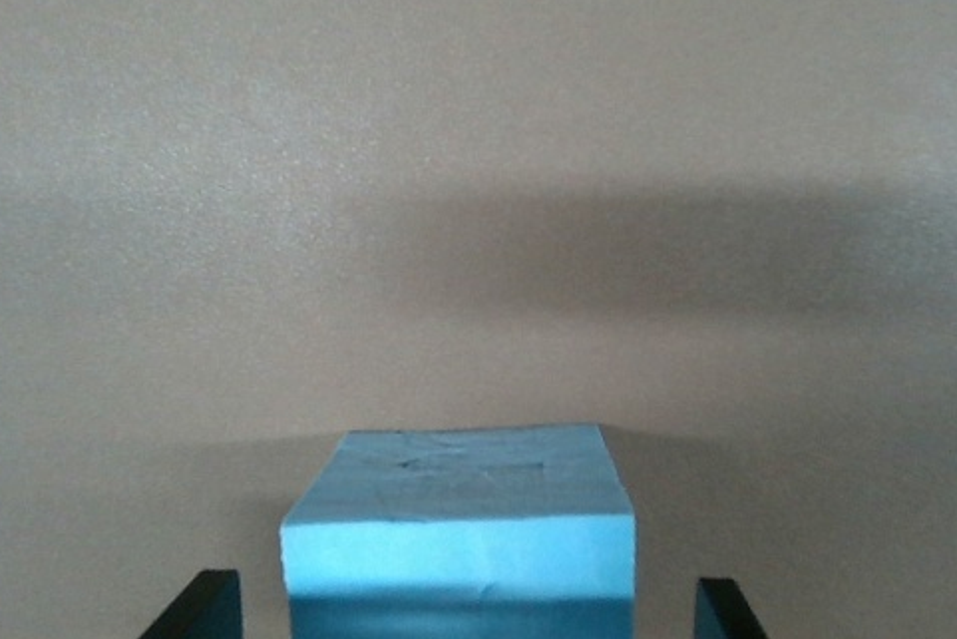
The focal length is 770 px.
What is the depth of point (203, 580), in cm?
14.3
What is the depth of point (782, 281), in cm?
18.3
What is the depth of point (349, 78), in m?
0.175
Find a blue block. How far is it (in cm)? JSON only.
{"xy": [460, 562], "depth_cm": 13.0}
